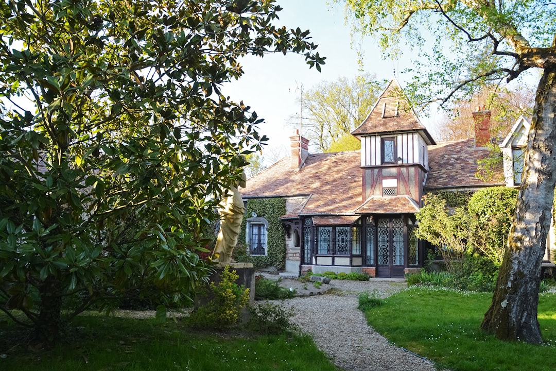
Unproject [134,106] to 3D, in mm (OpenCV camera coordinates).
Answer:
(-1406, -767, 4316)

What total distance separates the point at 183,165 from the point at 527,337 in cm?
549

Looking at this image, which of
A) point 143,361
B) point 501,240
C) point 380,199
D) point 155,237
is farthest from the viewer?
point 380,199

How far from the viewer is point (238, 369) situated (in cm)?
474

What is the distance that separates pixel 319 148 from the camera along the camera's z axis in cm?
3291

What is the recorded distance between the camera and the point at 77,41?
533cm

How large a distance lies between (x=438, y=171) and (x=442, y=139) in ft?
47.7

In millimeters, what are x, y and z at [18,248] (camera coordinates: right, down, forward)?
(-1861, 452, 3164)

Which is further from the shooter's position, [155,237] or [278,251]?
[278,251]

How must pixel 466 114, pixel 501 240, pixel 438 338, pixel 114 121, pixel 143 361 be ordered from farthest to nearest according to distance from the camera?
1. pixel 466 114
2. pixel 501 240
3. pixel 438 338
4. pixel 114 121
5. pixel 143 361

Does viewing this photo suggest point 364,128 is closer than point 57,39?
No

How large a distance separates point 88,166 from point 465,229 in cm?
1327

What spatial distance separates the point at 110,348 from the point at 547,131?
672 cm

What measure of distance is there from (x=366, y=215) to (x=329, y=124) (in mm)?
14081

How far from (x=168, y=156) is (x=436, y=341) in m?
5.00

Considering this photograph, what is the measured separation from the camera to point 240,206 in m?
6.93

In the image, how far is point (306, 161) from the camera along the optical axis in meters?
26.0

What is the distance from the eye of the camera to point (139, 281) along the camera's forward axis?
182 inches

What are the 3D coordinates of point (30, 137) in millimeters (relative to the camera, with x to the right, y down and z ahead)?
(-1985, -381, 3537)

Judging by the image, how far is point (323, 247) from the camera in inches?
814

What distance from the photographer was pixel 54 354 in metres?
4.62

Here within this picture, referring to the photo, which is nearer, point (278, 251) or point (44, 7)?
point (44, 7)

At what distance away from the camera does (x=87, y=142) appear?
5930 millimetres
